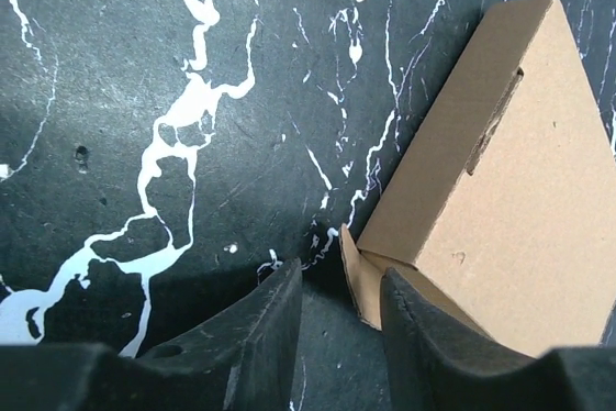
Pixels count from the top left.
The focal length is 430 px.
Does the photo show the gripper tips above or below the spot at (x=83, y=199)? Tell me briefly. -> In the photo, the gripper tips are below the spot at (x=83, y=199).
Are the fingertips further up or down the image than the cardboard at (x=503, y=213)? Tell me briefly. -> The fingertips are further down in the image.
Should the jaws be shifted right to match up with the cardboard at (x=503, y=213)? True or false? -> true
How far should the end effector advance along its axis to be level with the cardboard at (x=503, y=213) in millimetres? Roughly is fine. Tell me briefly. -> 33 mm along the approach axis.
